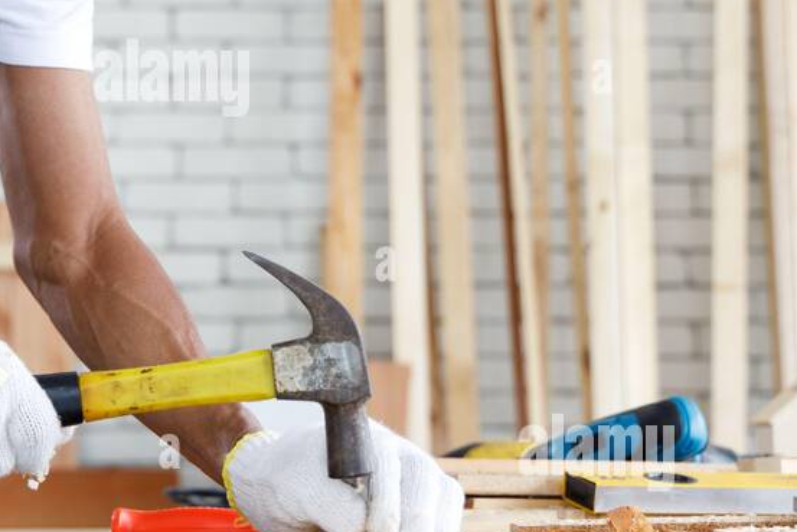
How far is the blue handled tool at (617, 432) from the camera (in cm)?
233.2
